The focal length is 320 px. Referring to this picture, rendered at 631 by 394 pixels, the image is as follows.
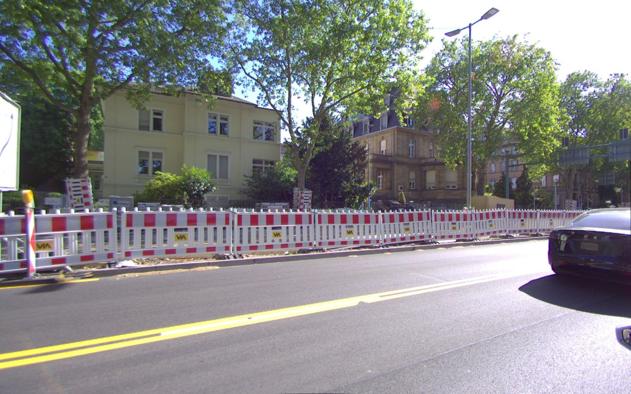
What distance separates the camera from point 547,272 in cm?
628

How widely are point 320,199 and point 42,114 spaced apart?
53.4 m

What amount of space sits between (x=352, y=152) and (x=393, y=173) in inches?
554

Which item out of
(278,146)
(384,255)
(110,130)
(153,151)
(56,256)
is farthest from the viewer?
(278,146)

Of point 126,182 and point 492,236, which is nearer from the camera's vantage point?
point 492,236

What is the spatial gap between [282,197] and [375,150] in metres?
21.2

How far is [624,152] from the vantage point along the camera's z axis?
93.1 ft

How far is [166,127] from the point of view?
2746 centimetres

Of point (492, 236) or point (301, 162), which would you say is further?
point (301, 162)

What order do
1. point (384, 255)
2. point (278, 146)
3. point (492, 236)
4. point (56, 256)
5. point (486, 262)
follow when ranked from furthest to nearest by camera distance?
point (278, 146), point (492, 236), point (384, 255), point (486, 262), point (56, 256)

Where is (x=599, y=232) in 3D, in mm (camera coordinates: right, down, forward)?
(4649, 530, 5335)

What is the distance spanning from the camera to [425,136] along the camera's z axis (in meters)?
44.0

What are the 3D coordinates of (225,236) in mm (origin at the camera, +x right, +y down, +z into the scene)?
(-4909, 1912, 17266)

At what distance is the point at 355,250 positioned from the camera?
8809mm

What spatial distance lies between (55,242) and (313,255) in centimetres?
1309

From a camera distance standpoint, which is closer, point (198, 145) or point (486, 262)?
point (486, 262)

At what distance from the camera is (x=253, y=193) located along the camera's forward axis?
25.6m

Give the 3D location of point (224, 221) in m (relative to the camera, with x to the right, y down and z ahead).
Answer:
(-2.12, 0.47, 7.35)

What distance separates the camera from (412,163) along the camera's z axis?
139 ft

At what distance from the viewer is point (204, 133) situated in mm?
27464

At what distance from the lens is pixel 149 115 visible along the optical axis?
87.8ft

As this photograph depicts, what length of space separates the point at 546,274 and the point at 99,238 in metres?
17.9

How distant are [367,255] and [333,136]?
20.0m
